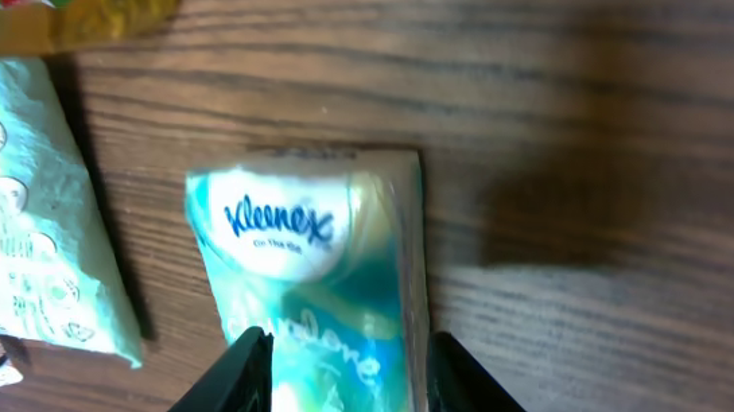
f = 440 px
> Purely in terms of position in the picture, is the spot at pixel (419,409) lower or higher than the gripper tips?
The spot at pixel (419,409) is lower in the picture.
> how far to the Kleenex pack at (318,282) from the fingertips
That's about 1.8 cm.
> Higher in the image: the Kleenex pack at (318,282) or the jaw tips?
In the image, the Kleenex pack at (318,282) appears higher than the jaw tips.
